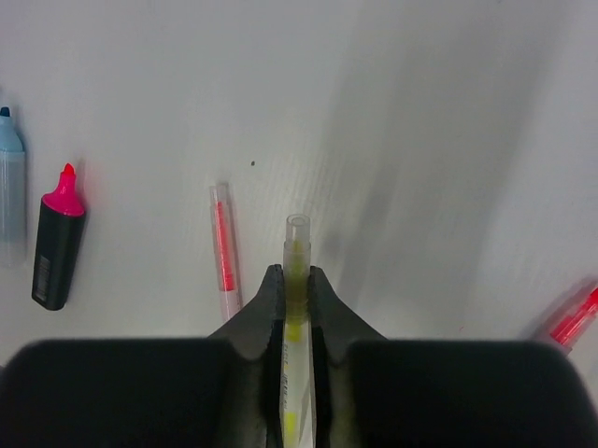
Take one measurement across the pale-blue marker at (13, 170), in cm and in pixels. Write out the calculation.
Actual span: about 9.8 cm
Edge pixels: (13, 118), (13, 265)
Span in the image = 265 - 118 = 147 px
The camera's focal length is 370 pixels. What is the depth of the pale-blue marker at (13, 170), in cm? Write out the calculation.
Depth = focal length * actual span / span in the image = 370 * 9.8 / 147 = 24.7 cm
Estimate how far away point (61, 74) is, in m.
0.208
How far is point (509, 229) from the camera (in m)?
0.145
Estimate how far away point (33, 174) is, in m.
0.230
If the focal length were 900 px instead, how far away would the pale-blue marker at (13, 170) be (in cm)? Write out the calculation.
Depth = focal length * actual span / span in the image = 900 * 9.8 / 147 = 60.0 cm
